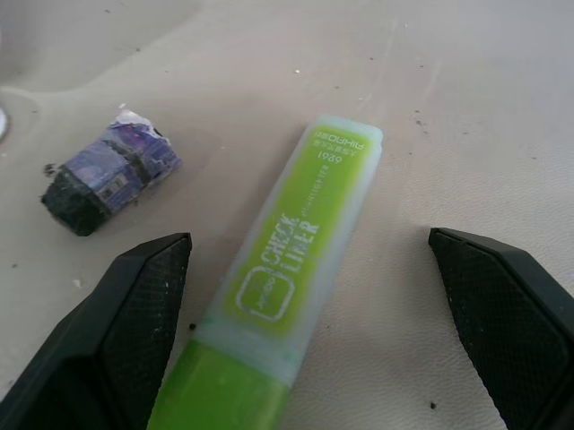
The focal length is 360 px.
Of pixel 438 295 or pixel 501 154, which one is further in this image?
pixel 501 154

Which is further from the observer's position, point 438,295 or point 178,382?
point 438,295

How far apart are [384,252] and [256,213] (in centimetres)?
3.9

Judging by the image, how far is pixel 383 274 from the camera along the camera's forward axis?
9.7 centimetres

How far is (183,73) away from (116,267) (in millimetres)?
99

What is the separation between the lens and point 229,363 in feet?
0.242

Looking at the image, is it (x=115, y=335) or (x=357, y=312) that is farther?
(x=357, y=312)

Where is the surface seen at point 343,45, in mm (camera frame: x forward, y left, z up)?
(150, -26, 71)

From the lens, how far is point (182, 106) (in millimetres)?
133

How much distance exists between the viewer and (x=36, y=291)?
0.096 meters

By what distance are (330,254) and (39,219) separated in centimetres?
9.1

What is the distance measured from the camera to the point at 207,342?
0.077 metres

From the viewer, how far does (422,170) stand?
0.379ft

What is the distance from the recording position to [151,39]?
155mm

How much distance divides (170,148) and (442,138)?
0.092 metres

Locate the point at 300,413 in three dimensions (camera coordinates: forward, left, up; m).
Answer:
(0.080, -0.004, -0.046)

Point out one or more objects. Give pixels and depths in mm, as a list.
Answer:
- lime-green highlighter (278, 296): 80 mm

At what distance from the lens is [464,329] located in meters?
0.084
